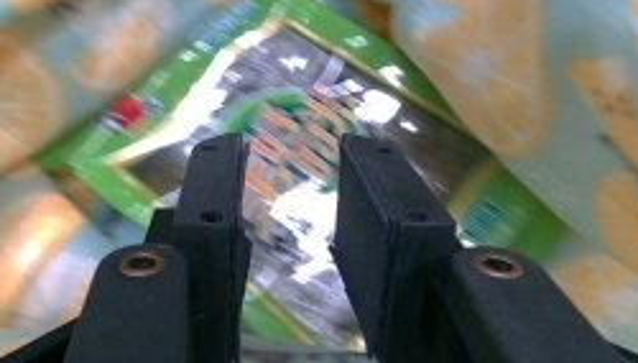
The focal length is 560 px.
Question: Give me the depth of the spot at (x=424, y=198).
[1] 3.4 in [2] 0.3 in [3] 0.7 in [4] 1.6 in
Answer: [1]

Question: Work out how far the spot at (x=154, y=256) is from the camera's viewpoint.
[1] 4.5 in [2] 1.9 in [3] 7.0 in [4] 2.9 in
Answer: [4]

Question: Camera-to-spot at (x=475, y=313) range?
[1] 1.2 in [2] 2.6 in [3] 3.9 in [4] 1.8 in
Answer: [2]

